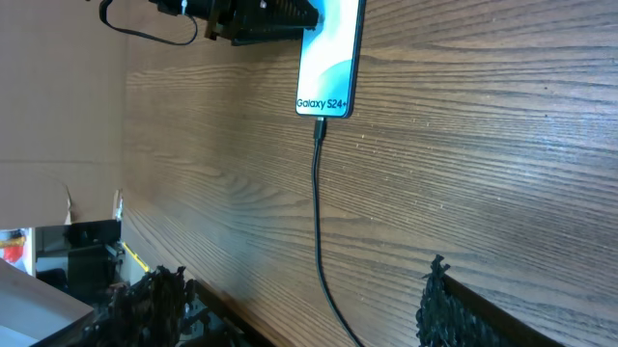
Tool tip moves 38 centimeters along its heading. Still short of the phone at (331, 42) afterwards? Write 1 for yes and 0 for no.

0

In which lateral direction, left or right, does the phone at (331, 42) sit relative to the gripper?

right

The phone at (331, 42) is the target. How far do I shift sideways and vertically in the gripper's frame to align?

right 2.4 centimeters; up 5.9 centimeters

